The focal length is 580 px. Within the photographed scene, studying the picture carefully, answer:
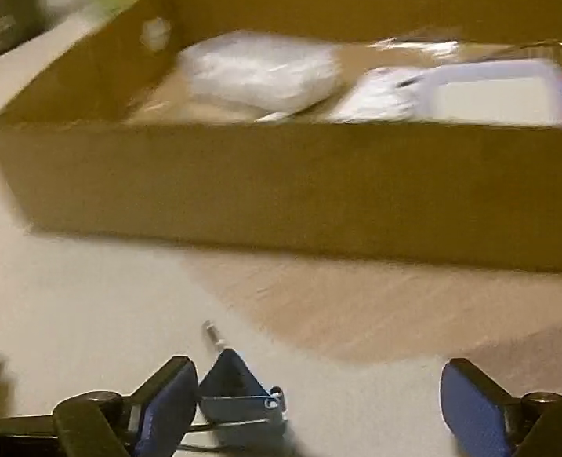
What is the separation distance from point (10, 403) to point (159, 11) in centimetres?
29.7

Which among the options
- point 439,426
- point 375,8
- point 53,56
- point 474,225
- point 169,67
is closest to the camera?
point 439,426

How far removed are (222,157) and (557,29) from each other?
25.6cm

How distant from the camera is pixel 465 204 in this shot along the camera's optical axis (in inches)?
7.95

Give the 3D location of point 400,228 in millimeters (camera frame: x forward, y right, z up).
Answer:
(220, 45, 0)

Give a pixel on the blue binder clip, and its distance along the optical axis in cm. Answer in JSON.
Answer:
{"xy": [242, 396], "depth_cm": 14.0}

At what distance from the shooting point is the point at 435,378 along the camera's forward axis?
0.625 ft

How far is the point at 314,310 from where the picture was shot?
0.736 feet

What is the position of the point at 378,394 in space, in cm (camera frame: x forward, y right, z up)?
(19.0, 3.2, -5.6)

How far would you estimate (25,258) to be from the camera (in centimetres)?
28.6

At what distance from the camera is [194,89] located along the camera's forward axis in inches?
13.95

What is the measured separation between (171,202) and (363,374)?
4.30 inches

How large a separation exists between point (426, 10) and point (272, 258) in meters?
0.22

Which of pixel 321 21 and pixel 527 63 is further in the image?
pixel 321 21

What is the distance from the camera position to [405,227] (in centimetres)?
21.8

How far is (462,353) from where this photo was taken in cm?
19.5

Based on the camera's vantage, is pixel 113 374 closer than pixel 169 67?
Yes

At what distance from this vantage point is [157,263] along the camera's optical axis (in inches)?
10.32
